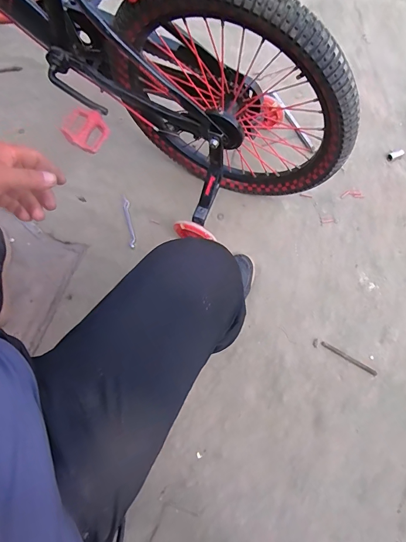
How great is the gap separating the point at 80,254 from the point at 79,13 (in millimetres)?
517

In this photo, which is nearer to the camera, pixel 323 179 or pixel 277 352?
pixel 323 179

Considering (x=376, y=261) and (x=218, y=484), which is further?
(x=376, y=261)

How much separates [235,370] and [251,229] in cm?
35.8

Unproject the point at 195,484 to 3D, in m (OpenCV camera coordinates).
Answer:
(-0.013, 0.463, 0.722)

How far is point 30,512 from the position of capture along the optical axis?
0.940 ft

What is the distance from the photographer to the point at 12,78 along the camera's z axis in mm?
1068

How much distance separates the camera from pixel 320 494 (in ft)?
2.324

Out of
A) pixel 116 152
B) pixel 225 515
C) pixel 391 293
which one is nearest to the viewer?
pixel 225 515

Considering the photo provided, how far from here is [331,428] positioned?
2.418 ft

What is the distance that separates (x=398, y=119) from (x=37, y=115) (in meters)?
1.001

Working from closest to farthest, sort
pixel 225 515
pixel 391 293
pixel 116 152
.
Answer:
pixel 225 515, pixel 391 293, pixel 116 152

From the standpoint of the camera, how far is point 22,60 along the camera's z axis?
1.051 meters

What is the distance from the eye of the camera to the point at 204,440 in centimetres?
73.6

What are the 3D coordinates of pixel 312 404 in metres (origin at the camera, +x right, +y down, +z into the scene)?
(0.250, 0.302, 0.750)

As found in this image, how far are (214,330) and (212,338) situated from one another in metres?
0.010

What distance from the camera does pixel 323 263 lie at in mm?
846

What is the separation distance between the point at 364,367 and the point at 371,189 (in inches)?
18.07

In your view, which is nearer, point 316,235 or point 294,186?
point 294,186

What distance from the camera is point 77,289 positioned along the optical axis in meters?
0.890

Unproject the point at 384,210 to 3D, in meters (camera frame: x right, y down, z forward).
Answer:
(0.475, -0.155, 0.875)

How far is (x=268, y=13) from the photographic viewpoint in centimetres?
45.4

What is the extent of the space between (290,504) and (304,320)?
395mm
